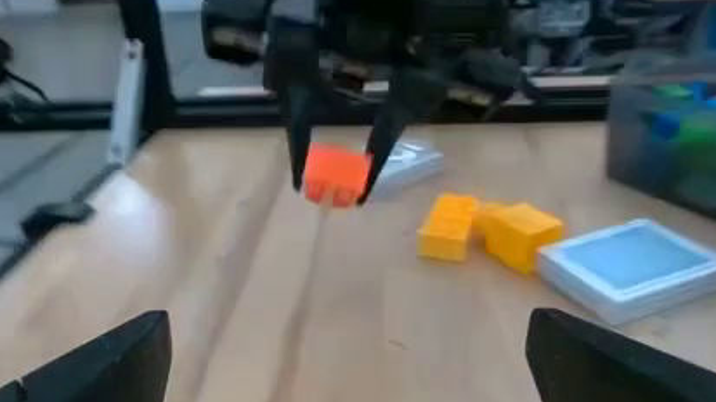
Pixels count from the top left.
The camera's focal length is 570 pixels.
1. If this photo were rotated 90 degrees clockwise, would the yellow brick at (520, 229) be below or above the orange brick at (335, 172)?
below
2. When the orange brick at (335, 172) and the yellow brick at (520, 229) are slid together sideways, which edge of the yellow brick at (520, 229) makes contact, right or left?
left
